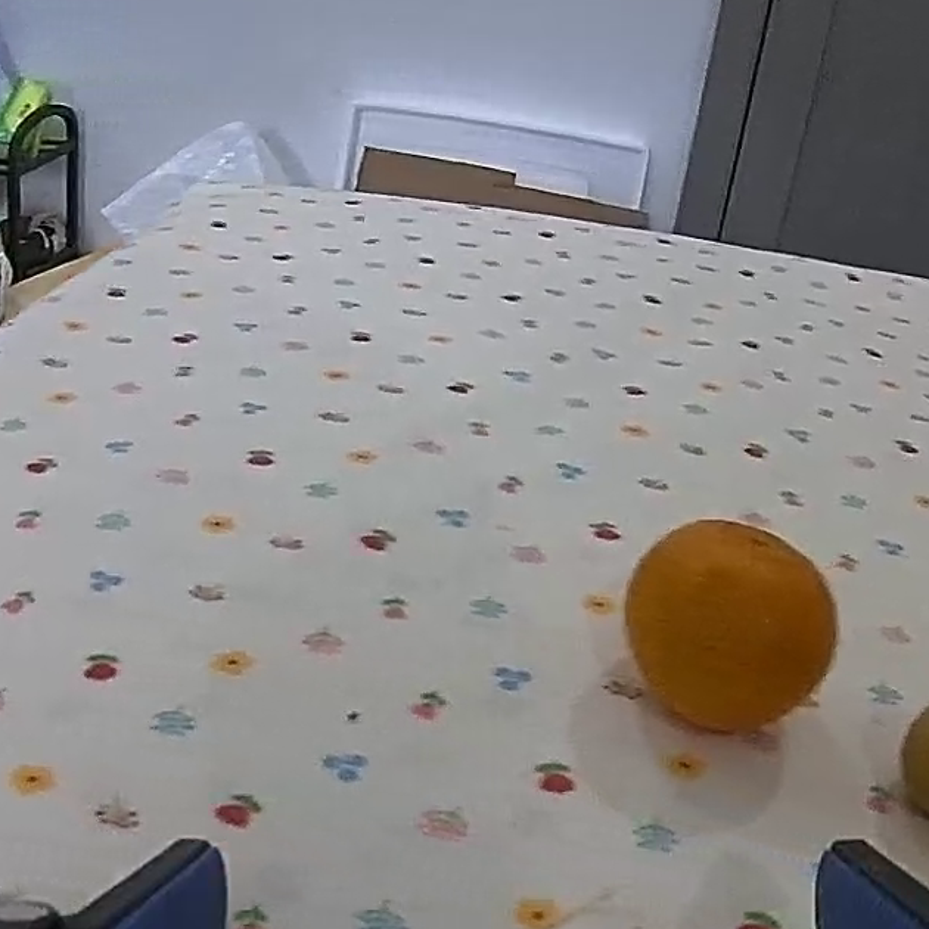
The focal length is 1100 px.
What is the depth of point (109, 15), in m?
1.507
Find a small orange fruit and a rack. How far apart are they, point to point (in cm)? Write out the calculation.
Small orange fruit: at (730, 620), depth: about 19.8 cm
Rack: at (34, 148), depth: about 152.2 cm
Difference across the image: about 109.4 cm
Depth difference = 152.2 - 19.8 = 132.4 cm
Straight-line distance = sqrt(difference across the image^2 + depth difference^2) = sqrt(109.4^2 + 132.4^2) = 171.8 cm
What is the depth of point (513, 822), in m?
0.187
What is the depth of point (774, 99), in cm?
151.2
